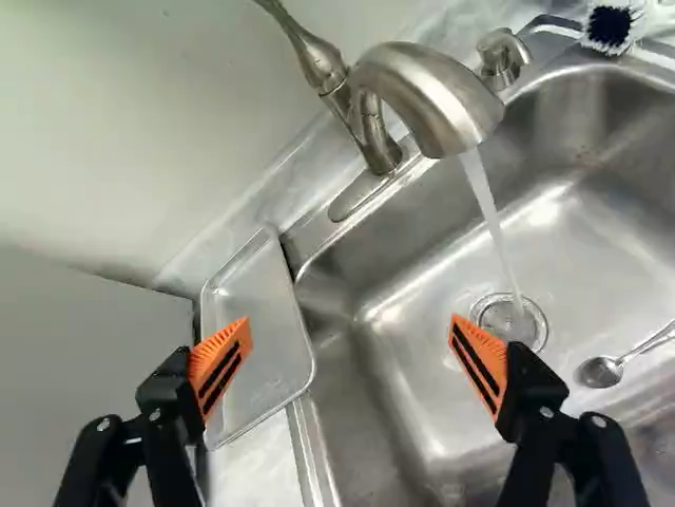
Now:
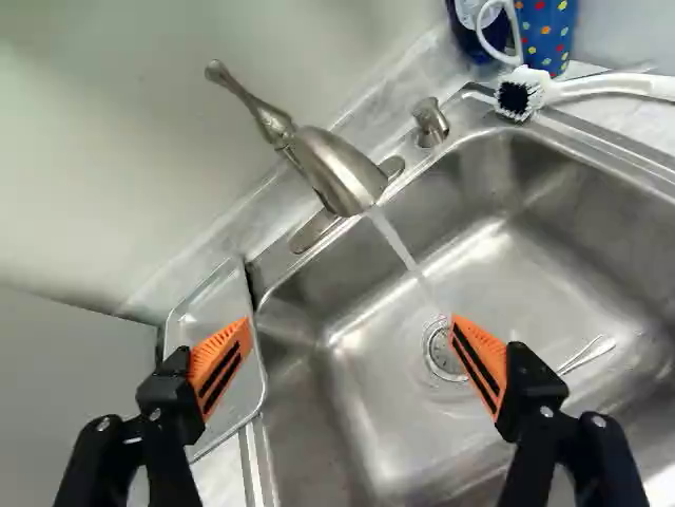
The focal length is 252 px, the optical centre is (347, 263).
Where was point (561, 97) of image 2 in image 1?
[667, 26]
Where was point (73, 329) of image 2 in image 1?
[109, 301]
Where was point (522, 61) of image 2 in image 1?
out of view
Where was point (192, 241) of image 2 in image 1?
[223, 210]
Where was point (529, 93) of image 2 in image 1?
[633, 18]
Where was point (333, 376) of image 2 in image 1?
[373, 350]
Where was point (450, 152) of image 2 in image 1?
[522, 97]
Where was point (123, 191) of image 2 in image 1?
[151, 153]
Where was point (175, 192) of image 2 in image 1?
[205, 154]
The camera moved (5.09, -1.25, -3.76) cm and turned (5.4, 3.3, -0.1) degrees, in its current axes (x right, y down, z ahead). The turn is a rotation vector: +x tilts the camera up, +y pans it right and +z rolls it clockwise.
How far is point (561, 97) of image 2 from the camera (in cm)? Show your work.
In image 1: (667, 26)
Lens distortion: too large to triangulate
Depth by eye ≈ 32.6 cm
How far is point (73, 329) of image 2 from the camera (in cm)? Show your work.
In image 1: (109, 301)
Lens distortion: too large to triangulate
Depth by eye ≈ 42.4 cm
